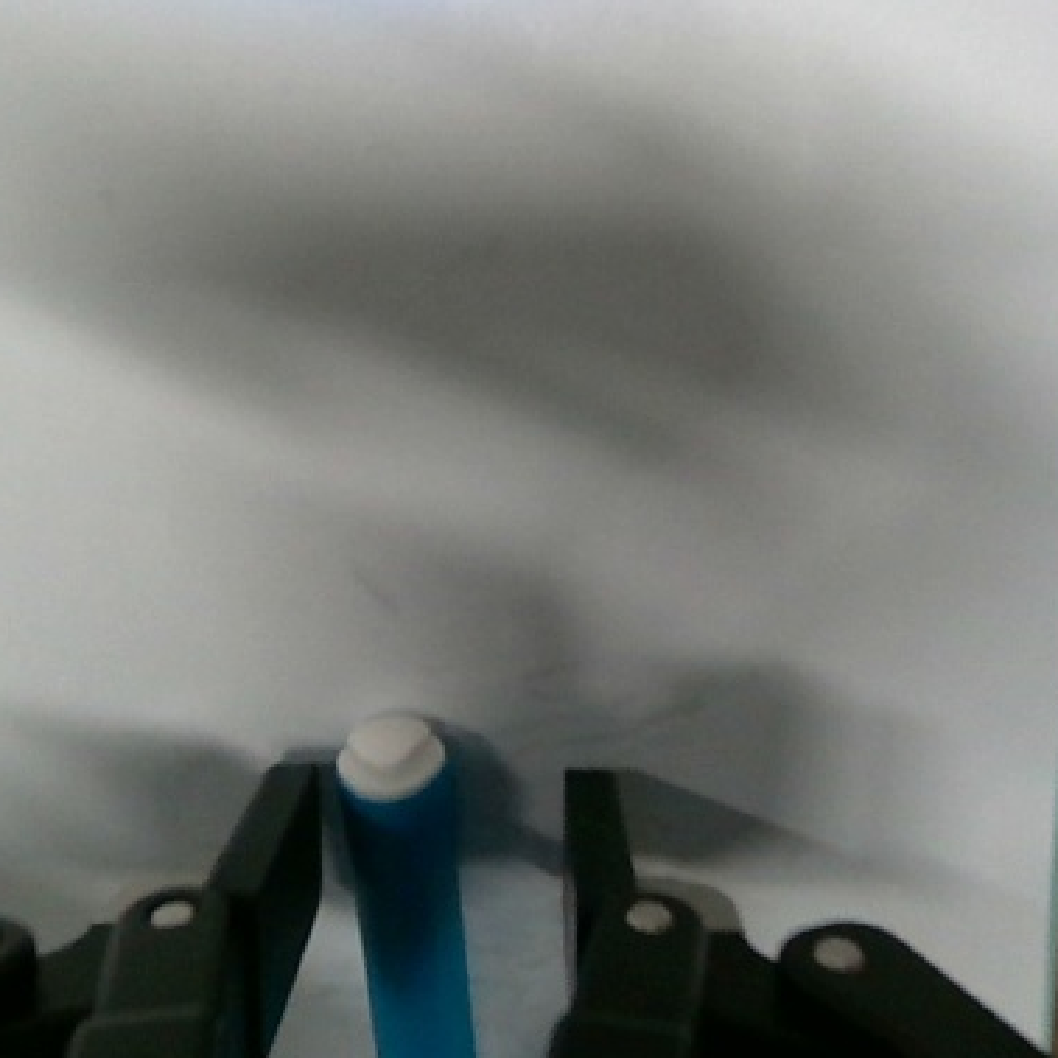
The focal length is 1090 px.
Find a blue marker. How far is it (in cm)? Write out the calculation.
Pixel: (396, 779)
Opposite edges: (360, 918), (460, 908)
Size in pixels = √((460 − 360)² + (918 − 908)²) = 100 px
True size ≈ 1.5 cm
Distance from the camera = focal length × true size ÷ size in pixels = 1090 × 1.5 ÷ 100 = 16.4 cm
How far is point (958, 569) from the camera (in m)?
0.148
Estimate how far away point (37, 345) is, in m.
0.146
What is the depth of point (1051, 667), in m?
0.152
